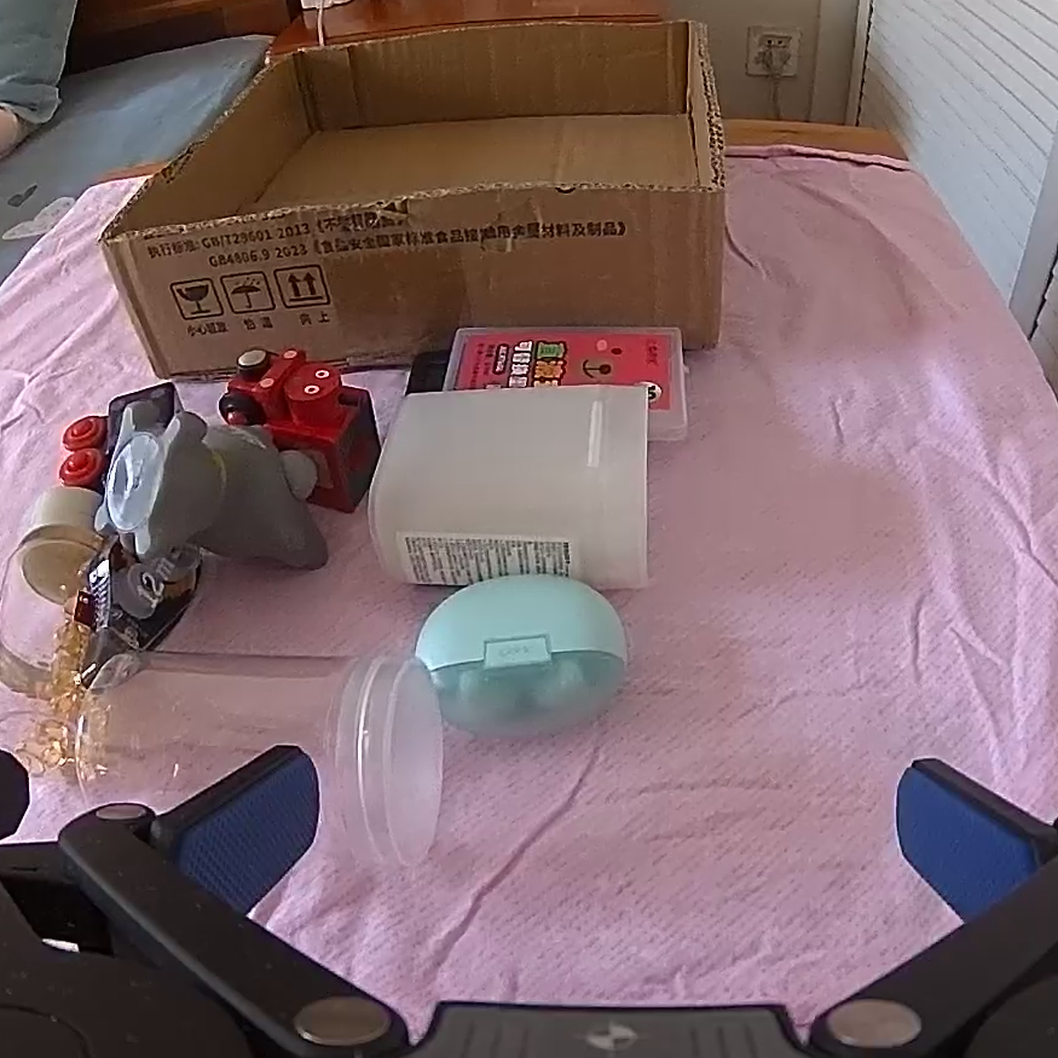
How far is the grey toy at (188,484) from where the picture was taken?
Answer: 10 inches
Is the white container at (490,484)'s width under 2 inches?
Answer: nope
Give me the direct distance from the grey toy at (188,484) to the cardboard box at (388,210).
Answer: 5 inches
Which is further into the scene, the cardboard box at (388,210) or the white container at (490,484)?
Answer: the cardboard box
